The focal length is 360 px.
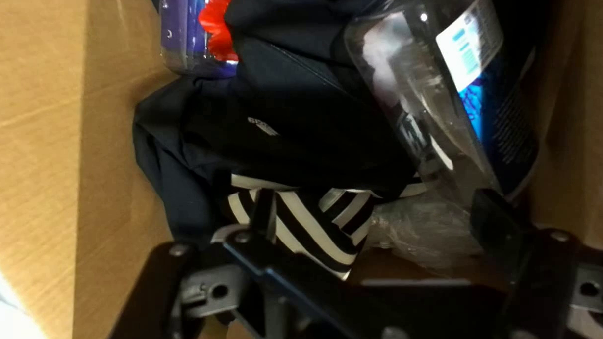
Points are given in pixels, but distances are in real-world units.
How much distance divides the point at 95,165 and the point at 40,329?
0.388 feet

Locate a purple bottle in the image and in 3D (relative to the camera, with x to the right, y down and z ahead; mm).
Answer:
(187, 33), at (-93, -112, 300)

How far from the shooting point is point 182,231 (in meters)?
0.286

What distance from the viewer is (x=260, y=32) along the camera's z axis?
0.255 metres

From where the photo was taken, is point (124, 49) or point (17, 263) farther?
point (124, 49)

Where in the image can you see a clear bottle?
[415,92]

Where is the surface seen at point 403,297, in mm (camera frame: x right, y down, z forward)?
(26, 32, 91)

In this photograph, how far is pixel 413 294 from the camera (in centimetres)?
9.3

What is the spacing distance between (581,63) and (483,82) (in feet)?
0.127

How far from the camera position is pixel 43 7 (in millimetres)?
246

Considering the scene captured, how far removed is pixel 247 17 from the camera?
25.6cm

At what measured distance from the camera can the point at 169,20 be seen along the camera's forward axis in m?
0.304

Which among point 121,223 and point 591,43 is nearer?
point 591,43

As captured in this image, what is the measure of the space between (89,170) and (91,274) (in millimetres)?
80

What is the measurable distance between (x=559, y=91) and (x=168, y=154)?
26.5 centimetres

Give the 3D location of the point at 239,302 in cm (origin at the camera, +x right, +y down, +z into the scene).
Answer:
(-2.0, 4.2, 11.6)

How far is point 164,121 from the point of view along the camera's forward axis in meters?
0.288

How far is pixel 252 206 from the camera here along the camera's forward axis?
0.254 meters

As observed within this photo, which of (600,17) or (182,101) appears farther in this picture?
(182,101)
